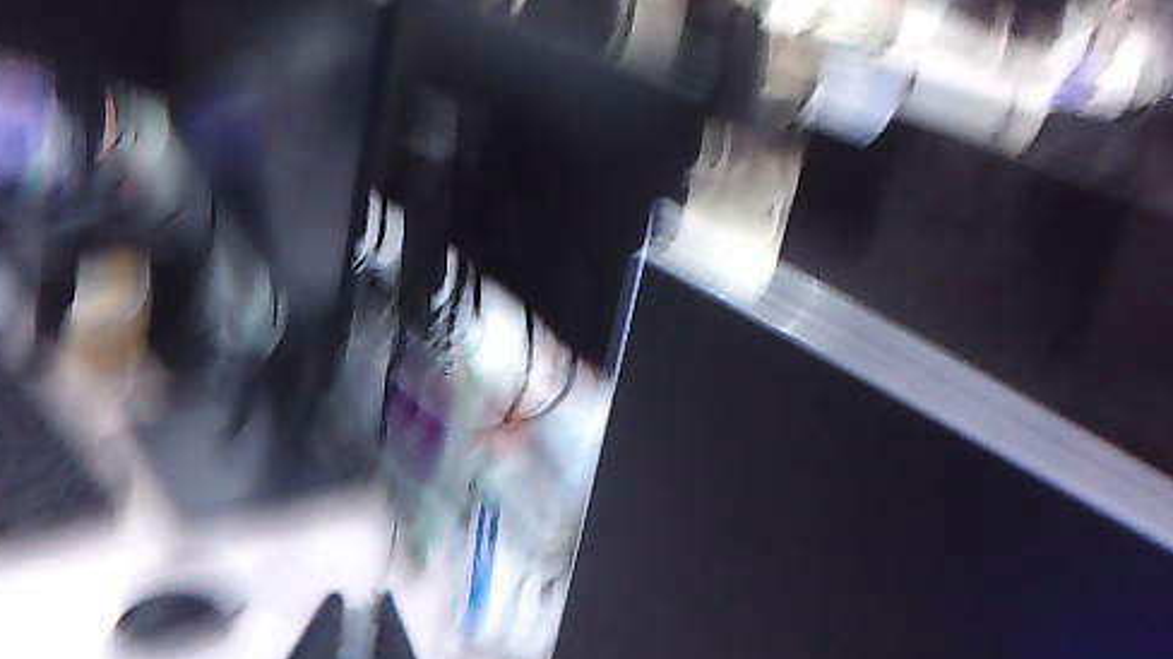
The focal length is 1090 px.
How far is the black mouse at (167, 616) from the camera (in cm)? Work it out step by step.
Physical size ≈ 9.6 cm
Edge pixels: (117, 626), (228, 606)
Size in pixels = √((228 − 117)² + (626 − 606)²) = 113 px
Depth = focal length × physical size ÷ size in pixels = 1090 × 9.6 ÷ 113 = 92.6 cm
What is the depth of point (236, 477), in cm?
116.9
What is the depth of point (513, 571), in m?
1.04
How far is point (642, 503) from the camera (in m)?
0.63
